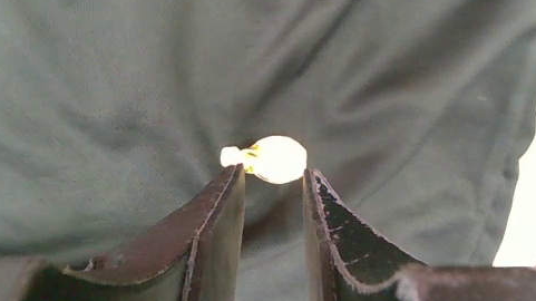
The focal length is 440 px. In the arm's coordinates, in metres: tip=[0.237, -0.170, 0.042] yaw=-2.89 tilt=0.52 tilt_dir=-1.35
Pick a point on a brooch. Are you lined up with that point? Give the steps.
Brooch: at (273, 159)
Going straight down, the gripper lands at: (274, 141)
Gap right in the picture ≈ -0.001 m
Gap up in the picture ≈ -0.008 m
Picture right, in the arm's axes = (cos(yaw), sin(yaw)) = (cos(-2.89), sin(-2.89)) = (-0.969, -0.249)
Picture up, in the arm's axes = (-sin(yaw), cos(yaw)) = (0.249, -0.969)
Move = gap right × picture right + gap up × picture up = -0.001 × (-0.969, -0.249) + (-0.008) × (0.249, -0.969) = (-0.001, 0.008) m
Goal = tip + move = (0.237, -0.170) + (-0.001, 0.008) = (0.236, -0.162) m
Length of the move = √((-0.001)² + 0.008²) = 0.008 m
Lined up (within 0.02 m)? 0.008 < 0.02, so yes
